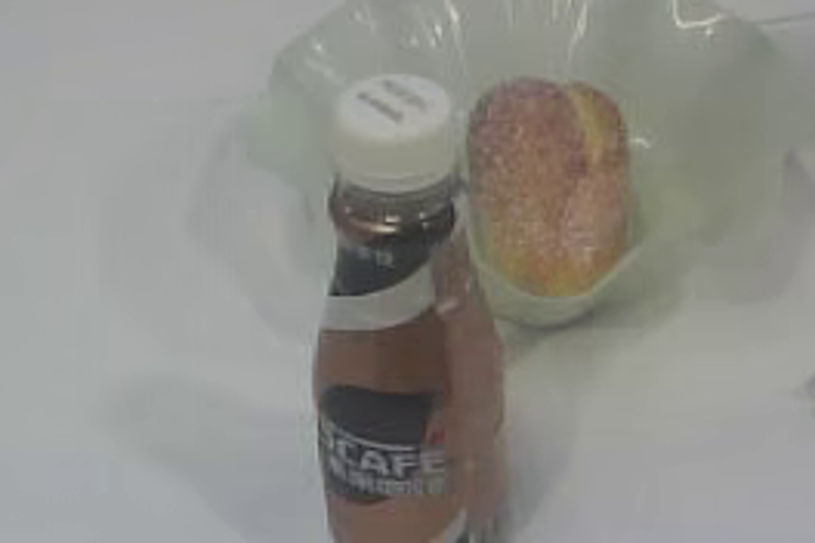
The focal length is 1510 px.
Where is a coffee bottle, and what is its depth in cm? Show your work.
Location: (405, 359)
Edge pixels: (323, 334), (496, 329)
Size in the image = sqrt((496 - 323)^2 + (334 - 329)^2) = 173 px
Real size ≈ 4.9 cm
Depth = focal length * real size / size in the image = 1510 * 4.9 / 173 = 42.8 cm
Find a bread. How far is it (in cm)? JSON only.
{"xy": [551, 143], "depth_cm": 55.4}
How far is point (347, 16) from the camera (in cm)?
64.2
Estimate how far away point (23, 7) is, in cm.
76.4
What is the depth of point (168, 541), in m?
0.502
